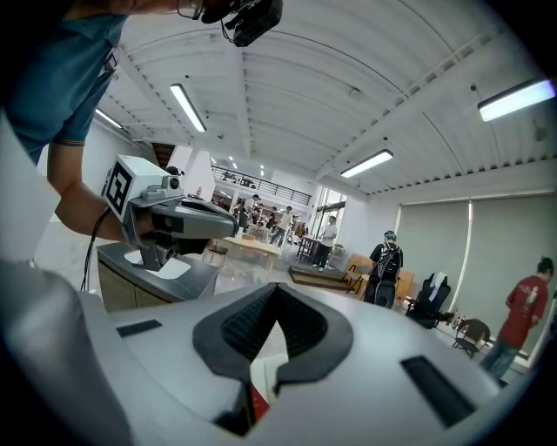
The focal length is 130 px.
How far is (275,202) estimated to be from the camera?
4.59 m

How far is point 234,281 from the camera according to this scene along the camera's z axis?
215.5 centimetres

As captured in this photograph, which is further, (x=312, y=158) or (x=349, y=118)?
(x=312, y=158)

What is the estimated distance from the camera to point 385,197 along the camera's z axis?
9.733ft

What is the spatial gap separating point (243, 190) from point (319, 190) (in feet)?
9.17

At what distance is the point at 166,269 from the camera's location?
0.64m

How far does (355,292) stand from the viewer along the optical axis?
287.2cm

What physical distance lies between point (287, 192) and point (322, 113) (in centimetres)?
321.3

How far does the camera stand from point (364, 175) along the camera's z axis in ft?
8.74

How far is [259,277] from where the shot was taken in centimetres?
231.9

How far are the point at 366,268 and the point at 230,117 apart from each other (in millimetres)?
4486

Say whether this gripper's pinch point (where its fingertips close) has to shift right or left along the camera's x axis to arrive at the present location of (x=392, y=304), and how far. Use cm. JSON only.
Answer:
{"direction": "right", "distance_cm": 153.8}

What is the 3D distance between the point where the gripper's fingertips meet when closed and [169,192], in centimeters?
19.4

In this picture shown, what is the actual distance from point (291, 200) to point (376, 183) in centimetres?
269.5

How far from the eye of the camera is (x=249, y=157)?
3.12m

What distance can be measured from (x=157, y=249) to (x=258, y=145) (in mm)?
3198

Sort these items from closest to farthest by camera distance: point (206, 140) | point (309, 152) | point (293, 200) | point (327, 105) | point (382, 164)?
1. point (327, 105)
2. point (382, 164)
3. point (309, 152)
4. point (206, 140)
5. point (293, 200)

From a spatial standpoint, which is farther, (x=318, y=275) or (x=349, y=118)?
(x=318, y=275)

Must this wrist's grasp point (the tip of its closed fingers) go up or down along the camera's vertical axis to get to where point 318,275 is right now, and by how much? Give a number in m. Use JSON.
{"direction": "down", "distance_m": 1.305}

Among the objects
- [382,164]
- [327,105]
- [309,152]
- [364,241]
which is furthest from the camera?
[364,241]

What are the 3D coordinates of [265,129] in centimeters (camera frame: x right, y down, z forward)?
(-25.9, -173.9, 215.4)

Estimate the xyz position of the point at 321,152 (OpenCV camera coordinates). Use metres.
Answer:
(0.838, -1.421, 2.402)

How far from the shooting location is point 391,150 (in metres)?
1.56

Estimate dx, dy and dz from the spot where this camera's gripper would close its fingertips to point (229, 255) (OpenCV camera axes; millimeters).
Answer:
(-1322, 815, 3193)

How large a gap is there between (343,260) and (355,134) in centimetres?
354.6

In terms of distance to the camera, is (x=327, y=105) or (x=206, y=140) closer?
(x=327, y=105)

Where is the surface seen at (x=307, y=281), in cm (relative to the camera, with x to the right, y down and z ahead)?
(63.9, 135.6, 285.0)
